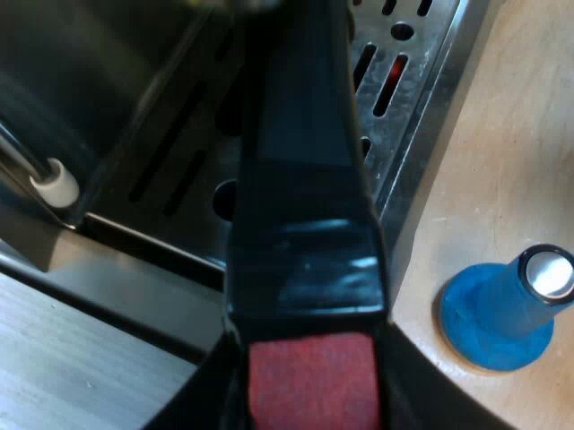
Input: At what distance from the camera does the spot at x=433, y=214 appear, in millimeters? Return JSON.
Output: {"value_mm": 287}
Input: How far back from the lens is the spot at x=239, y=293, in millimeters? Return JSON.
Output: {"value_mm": 85}
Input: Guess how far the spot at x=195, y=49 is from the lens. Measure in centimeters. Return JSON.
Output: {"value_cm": 26.1}
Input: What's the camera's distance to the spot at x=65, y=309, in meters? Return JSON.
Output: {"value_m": 0.217}
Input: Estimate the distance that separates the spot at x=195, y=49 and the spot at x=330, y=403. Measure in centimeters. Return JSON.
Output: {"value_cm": 21.6}
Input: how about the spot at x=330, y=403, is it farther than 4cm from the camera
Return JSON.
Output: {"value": true}
